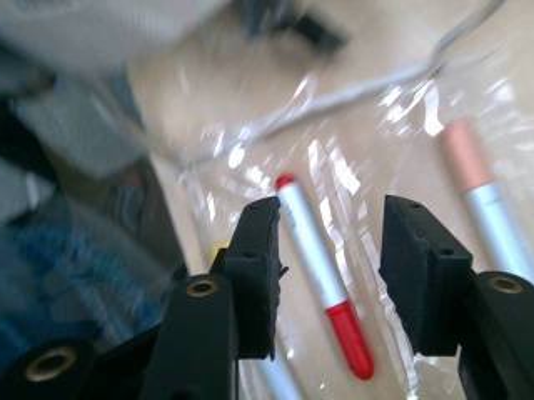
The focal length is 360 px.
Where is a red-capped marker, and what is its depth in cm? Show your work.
Position in the image: (337, 305)
Edges: (283, 176), (368, 377)
Apparent size = √((368 - 283)² + (377 - 176)²) = 218 px
Actual size ≈ 13.7 cm
Distance from the camera = focal length × actual size / apparent size = 360 × 13.7 / 218 = 22.6 cm
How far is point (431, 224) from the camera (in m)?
0.085
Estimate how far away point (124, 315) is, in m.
0.270
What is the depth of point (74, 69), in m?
0.107
